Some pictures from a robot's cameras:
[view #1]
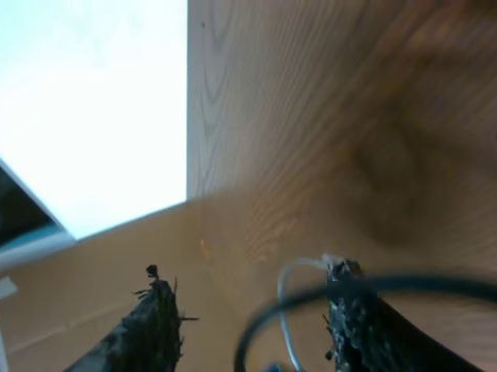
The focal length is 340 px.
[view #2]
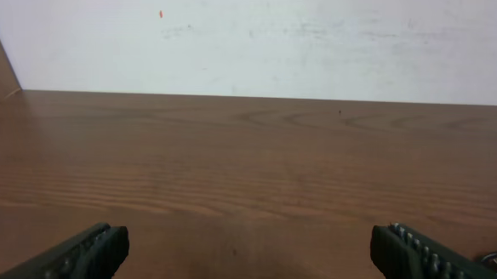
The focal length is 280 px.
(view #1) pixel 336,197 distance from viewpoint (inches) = 11.7
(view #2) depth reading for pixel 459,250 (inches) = 11.0
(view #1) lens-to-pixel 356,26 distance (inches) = 8.4
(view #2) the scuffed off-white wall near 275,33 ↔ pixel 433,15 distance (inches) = 11.7
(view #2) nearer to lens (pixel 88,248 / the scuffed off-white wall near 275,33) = pixel 88,248
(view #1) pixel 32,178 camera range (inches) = 26.2
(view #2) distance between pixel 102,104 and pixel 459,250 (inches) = 25.0
